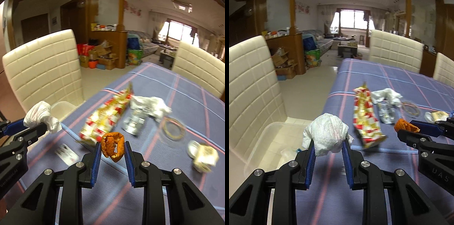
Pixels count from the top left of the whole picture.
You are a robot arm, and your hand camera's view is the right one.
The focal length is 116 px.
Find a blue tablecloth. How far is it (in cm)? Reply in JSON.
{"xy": [395, 84], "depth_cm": 37.7}
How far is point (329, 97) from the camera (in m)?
0.326
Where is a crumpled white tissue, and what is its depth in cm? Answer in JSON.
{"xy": [327, 134], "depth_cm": 11.2}
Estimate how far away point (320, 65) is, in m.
2.613
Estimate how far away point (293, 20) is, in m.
1.535
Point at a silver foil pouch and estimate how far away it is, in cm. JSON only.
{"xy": [385, 112], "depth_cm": 24.5}
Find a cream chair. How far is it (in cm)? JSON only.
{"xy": [236, 92], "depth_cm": 31.2}
